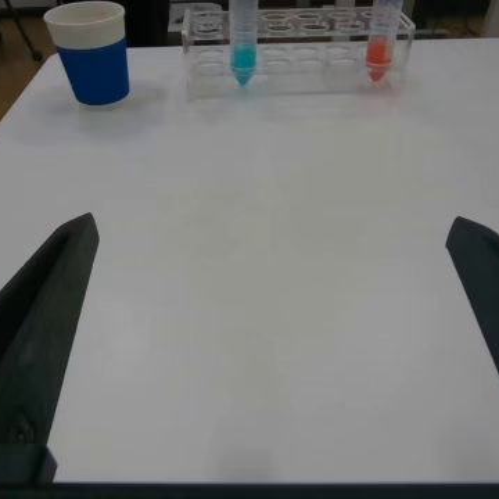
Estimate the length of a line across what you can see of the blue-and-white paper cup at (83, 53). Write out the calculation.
Physical span ≈ 6.3 cm
Opposite edges: (59, 55), (124, 51)
Apparent span = √((124 - 59)² + (55 - 51)²) = 65 px
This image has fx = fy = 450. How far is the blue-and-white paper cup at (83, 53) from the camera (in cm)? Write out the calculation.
Depth = focal length · physical span / apparent span = 450 · 6.3 / 65 = 43.6 cm
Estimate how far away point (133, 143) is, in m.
0.432
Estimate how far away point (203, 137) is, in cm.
43.7
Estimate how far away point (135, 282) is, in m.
0.304
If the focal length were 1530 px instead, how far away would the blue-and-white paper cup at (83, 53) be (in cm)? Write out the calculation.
Depth = focal length · physical span / apparent span = 1530 · 6.3 / 65 = 148.3 cm
